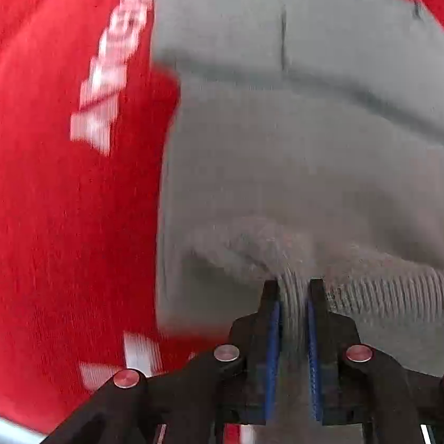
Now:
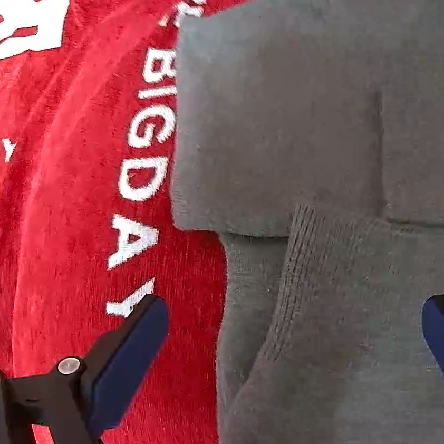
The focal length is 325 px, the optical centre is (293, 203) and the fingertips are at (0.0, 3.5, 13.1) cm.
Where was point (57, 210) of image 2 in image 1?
[28, 75]
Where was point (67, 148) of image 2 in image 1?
[46, 34]
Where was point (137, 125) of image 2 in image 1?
[115, 20]
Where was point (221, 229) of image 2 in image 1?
[183, 64]
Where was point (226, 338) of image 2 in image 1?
[176, 132]
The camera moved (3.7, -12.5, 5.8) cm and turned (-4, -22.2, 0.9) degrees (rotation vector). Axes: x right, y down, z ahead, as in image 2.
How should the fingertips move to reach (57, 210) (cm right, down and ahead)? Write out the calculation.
Match in image 1: (28, 75)
Lens distortion: too large to triangulate
Estimated depth ≈ 18.8 cm
Right of the camera ≈ -16.9 cm
Down from the camera ≈ 0.5 cm
Offset = (right, down, depth) - fingertips = (-16.9, 0.5, 18.8) - (0.0, 3.5, 13.1) = (-16.9, -3.0, 5.7) cm
If I closed now, would that point be between the fingertips? no
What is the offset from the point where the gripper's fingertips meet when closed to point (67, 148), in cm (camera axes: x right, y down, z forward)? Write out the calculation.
Match in image 1: (46, 34)
Lens distortion: too large to triangulate
Estimated depth ≈ 19.9 cm
Right of the camera ≈ -17.0 cm
Down from the camera ≈ -4.1 cm
Offset = (right, down, depth) - fingertips = (-17.0, -4.1, 19.9) - (0.0, 3.5, 13.1) = (-17.0, -7.6, 6.8) cm
If I closed now, would that point be between the fingertips? no
